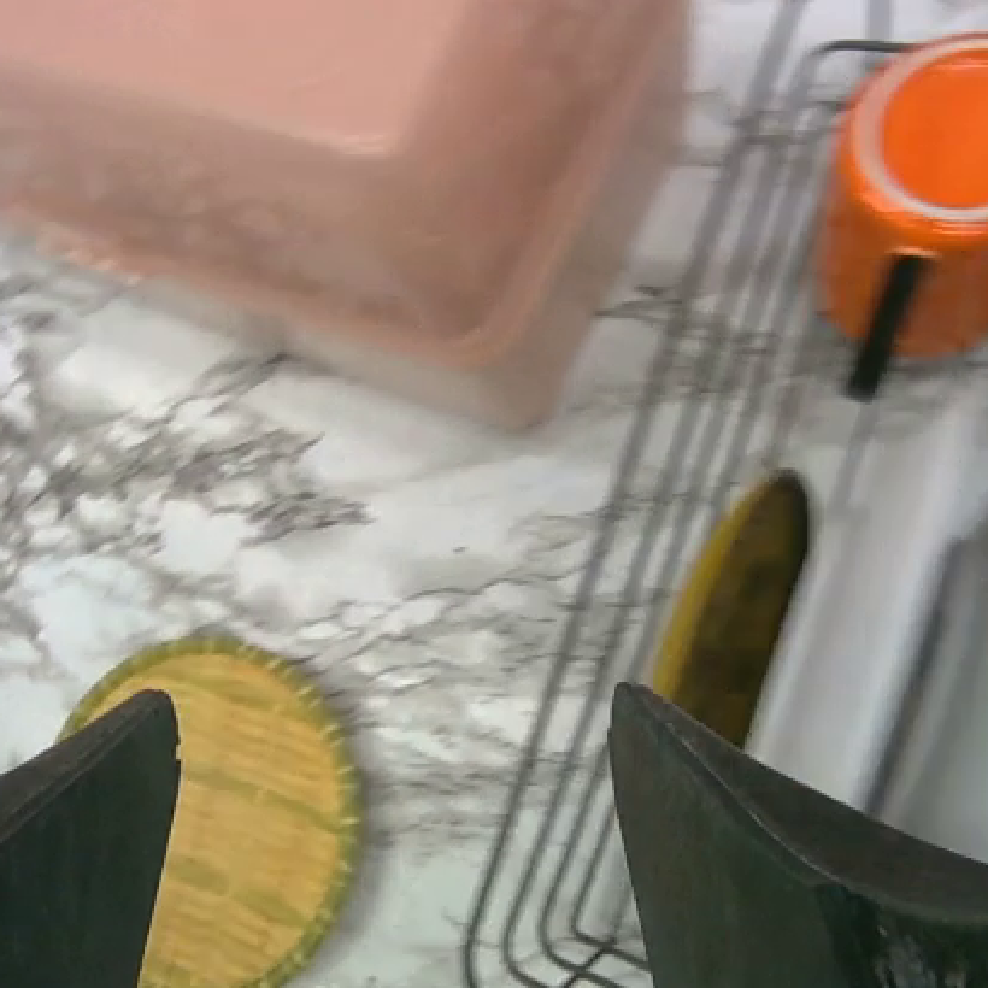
Estimate depth: the round woven yellow dish at (263, 842). Answer in centimetres. -> About 44.9 cm
Does the end effector need a leftward or rightward shift to align with the yellow plate at (728, 613)? -> Right
Range to the yellow plate at (728, 613) in centimetres? -> About 29.4 cm
